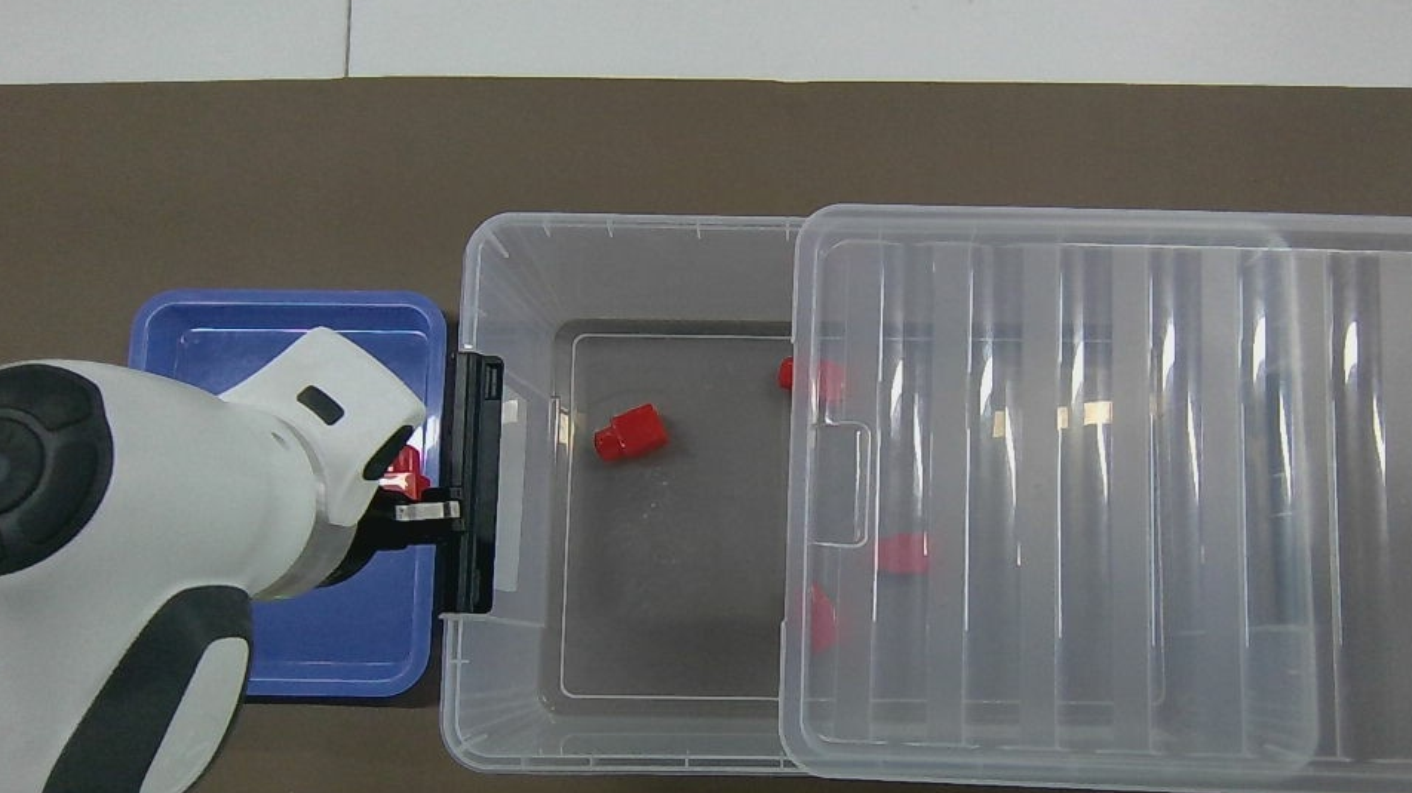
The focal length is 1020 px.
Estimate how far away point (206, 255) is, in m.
0.882
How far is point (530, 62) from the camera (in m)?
0.907
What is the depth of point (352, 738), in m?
0.837
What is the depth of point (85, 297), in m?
0.881
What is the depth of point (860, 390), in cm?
69.2
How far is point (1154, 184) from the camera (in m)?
0.888
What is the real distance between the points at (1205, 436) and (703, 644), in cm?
41.5
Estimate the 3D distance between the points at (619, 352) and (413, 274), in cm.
19.3
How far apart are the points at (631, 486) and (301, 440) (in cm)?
40.7
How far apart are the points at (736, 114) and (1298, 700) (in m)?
0.646
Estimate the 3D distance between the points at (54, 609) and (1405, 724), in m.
0.728
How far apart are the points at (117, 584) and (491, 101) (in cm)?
66.8
